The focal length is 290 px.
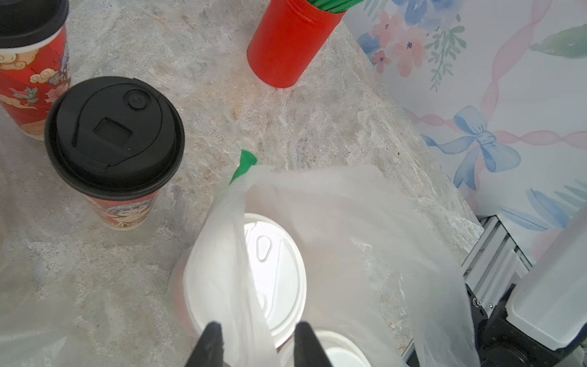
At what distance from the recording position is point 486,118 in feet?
2.002

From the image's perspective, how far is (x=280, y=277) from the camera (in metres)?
0.209

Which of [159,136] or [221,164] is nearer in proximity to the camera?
[159,136]

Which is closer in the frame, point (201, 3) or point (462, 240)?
point (201, 3)

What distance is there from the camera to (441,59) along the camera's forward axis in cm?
61.9

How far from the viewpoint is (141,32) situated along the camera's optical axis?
1.304 ft

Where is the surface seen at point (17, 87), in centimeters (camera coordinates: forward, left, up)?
(21.7, 23.3, 7.6)

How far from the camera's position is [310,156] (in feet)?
1.568

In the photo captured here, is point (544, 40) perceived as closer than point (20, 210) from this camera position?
No

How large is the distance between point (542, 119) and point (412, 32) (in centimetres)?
27.9

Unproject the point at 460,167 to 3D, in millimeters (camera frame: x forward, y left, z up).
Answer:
(684, -363, 36)

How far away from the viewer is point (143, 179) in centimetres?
18.7

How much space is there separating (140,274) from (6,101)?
8.05 inches

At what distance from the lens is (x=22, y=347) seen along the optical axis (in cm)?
24.9

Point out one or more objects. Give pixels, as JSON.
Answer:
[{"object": "bag", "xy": [370, 218]}]

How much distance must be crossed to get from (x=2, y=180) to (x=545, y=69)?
0.783 meters

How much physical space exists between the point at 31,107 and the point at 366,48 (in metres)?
0.674

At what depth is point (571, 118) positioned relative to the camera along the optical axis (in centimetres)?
52.7
